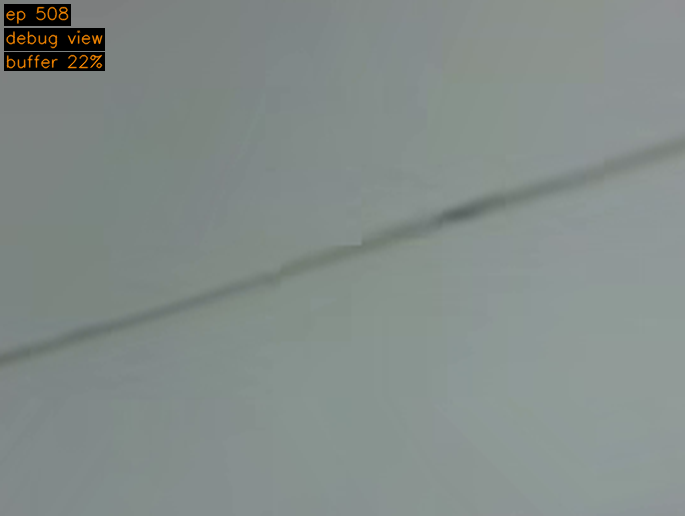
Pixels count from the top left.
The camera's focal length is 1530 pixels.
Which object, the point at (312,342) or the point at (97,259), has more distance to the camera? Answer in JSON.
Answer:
{"result": "point at (97,259)"}
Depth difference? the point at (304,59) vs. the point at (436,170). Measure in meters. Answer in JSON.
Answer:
{"result_m": 0.070}
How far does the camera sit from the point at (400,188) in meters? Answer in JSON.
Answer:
{"result_m": 0.380}
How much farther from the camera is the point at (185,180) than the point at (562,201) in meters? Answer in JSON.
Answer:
{"result_m": 0.086}
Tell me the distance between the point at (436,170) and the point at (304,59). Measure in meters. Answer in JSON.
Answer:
{"result_m": 0.085}
